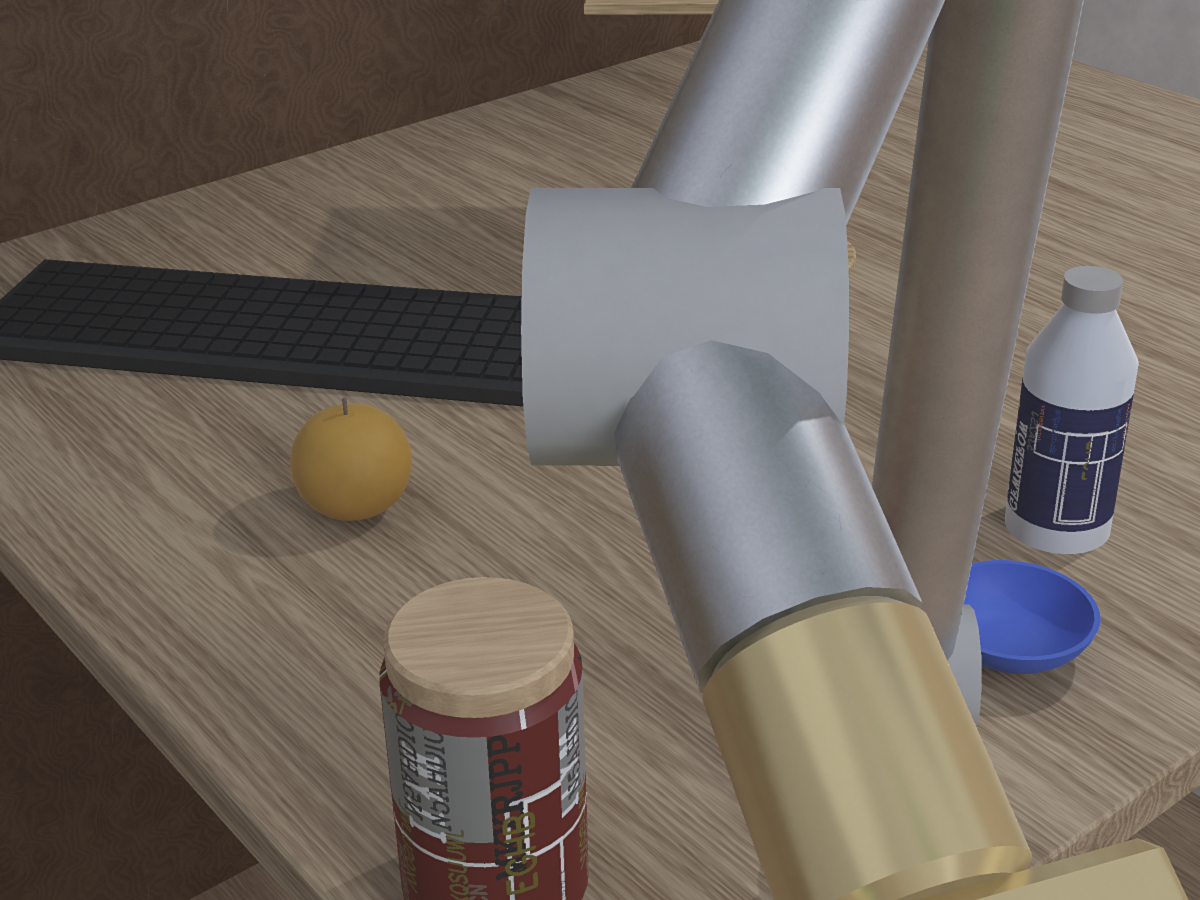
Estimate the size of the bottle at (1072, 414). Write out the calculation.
True size ≈ 16.2 cm
Endpoints: (1051, 552), (1096, 266)
Size in pixels = sqrt((1096 - 1051)^2 + (552 - 266)^2) = 290 px
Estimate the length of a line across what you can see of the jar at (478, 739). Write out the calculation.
True size ≈ 7.9 cm
Endpoints: (386, 742), (584, 736)
Size in pixels = sqrt((584 - 386)^2 + (742 - 736)^2) = 198 px
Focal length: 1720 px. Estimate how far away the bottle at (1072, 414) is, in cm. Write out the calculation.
Distance from the camera = focal length * true size / size in pixels = 1720 * 16.2 / 290 = 96.1 cm
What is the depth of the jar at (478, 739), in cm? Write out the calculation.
Distance from the camera = focal length * true size / size in pixels = 1720 * 7.9 / 198 = 68.6 cm
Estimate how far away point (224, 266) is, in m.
1.290
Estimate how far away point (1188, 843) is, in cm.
178.8
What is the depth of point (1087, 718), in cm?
83.8
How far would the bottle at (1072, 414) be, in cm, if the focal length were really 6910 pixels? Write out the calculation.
Distance from the camera = focal length * true size / size in pixels = 6910 * 16.2 / 290 = 386.0 cm
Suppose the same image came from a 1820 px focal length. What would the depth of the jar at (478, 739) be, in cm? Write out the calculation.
Distance from the camera = focal length * true size / size in pixels = 1820 * 7.9 / 198 = 72.6 cm
